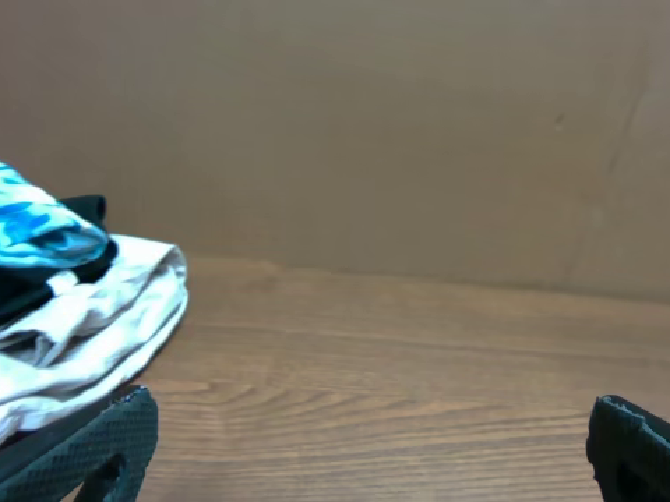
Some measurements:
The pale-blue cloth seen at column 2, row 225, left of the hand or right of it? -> Left
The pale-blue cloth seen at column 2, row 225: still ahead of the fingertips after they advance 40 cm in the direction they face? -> No
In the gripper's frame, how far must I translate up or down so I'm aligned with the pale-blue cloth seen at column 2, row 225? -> Down 4.7 cm
